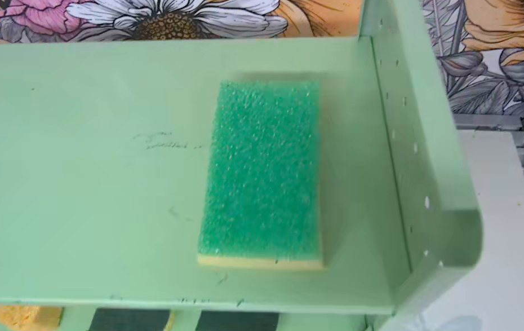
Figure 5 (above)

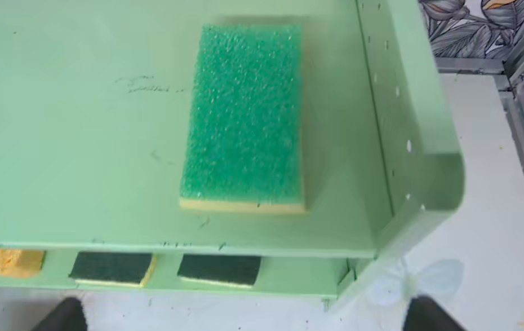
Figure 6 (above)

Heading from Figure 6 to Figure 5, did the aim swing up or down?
Up.
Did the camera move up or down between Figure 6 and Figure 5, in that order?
Up.
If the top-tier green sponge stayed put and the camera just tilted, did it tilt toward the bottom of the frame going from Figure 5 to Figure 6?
Yes.
